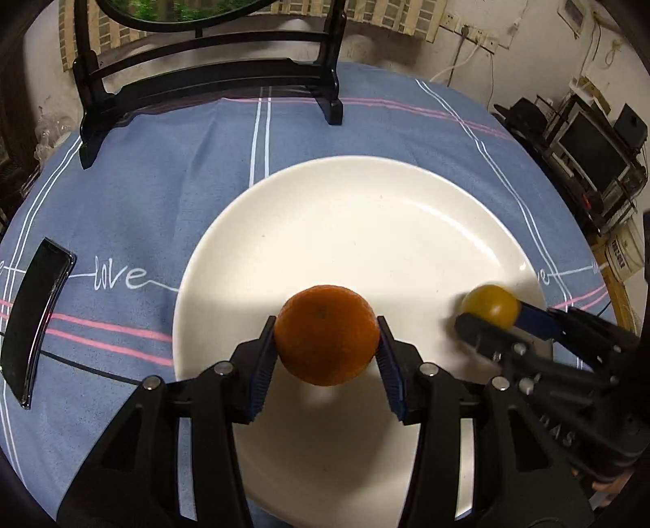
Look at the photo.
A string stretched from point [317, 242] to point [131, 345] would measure 144 millimeters.
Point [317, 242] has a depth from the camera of 169 millimeters.
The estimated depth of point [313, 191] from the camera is 172 millimeters.
